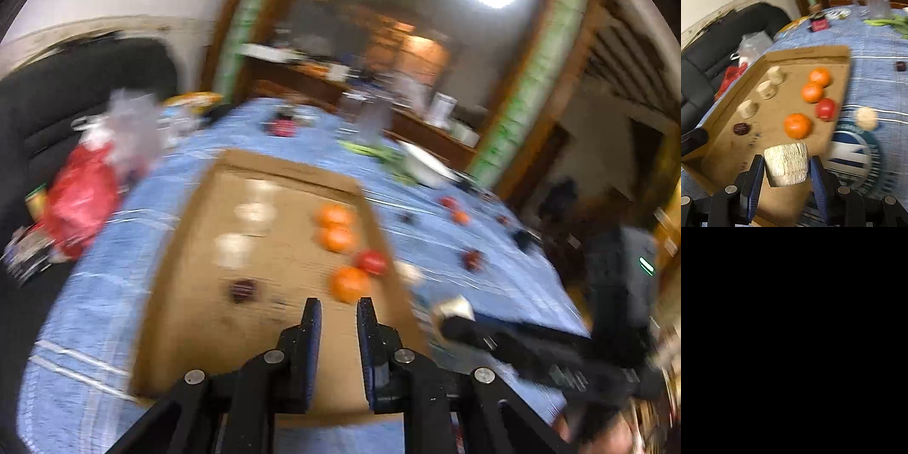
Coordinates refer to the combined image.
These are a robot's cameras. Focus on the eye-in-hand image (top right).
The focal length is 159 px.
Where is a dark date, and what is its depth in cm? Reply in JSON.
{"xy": [741, 129], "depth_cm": 23.9}
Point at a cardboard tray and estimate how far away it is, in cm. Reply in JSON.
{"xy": [839, 53], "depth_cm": 27.0}
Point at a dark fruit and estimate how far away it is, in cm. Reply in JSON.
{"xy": [902, 66], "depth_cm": 21.2}
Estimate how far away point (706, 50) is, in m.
0.944
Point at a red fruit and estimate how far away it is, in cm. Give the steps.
Pixel: (826, 109)
Endpoints: (822, 120), (829, 99)
Span in pixels = √((829 - 822)² + (120 - 99)²) = 22 px
Physical span ≈ 2.9 cm
Distance = focal length × physical span / span in pixels = 159 × 2.9 / 22 = 21.0 cm
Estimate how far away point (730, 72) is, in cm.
72.2
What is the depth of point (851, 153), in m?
0.170
